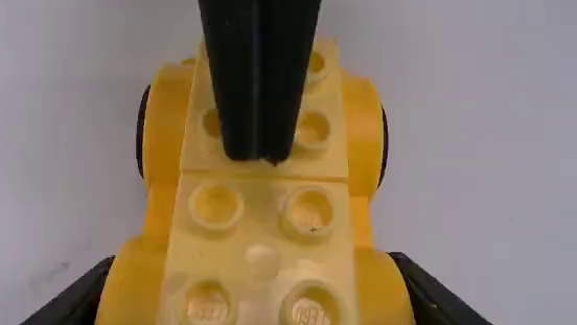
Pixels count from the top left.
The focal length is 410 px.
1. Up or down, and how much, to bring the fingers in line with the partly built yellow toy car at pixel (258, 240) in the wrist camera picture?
0.026 metres up
